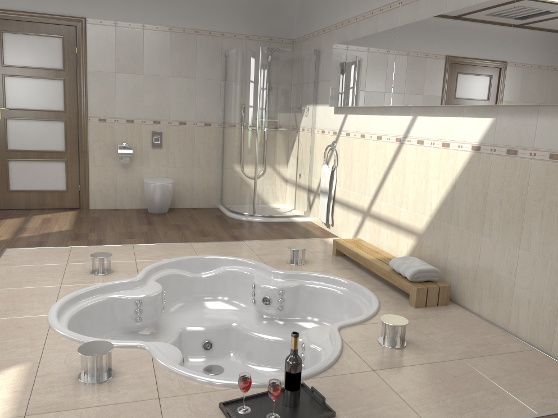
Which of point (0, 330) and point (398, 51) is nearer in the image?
point (0, 330)

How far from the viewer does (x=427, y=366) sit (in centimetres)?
245

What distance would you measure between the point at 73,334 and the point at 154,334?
0.98 meters

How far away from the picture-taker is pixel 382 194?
423 cm

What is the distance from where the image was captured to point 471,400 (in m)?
2.16

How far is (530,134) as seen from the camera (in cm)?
274

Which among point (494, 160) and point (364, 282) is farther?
point (364, 282)

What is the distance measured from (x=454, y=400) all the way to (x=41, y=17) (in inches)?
212

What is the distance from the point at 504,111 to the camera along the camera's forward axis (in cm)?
292

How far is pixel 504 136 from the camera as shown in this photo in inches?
115

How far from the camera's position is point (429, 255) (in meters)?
3.63

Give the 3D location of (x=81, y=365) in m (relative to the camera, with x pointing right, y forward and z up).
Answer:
(-0.88, 2.22, -0.70)

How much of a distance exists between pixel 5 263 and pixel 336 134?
3.18 metres

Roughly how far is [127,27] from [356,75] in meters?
2.77

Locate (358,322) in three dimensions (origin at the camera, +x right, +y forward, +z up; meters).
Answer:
(0.47, 2.92, -0.66)

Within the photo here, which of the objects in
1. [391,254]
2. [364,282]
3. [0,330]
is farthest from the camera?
[391,254]

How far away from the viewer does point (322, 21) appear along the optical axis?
5.38 meters

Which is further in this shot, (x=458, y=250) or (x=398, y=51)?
(x=398, y=51)

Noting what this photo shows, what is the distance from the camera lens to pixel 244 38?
19.8 feet

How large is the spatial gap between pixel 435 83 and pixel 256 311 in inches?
83.7

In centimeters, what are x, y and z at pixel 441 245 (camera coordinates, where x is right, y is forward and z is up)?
(114, 349, -26)

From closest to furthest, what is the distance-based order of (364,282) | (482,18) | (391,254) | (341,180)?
(482,18)
(364,282)
(391,254)
(341,180)

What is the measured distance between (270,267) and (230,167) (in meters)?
2.21
